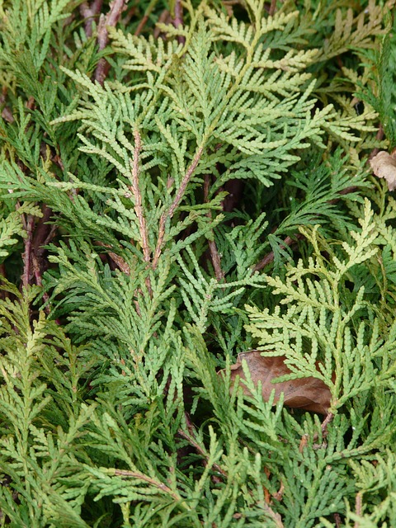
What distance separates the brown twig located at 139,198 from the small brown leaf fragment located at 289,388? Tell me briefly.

It's about 4.5 in.

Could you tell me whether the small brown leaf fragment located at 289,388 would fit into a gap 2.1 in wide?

yes

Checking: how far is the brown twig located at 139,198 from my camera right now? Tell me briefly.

16.0 in or so.

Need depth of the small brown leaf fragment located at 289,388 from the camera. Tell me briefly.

I'd estimate 15.7 in.

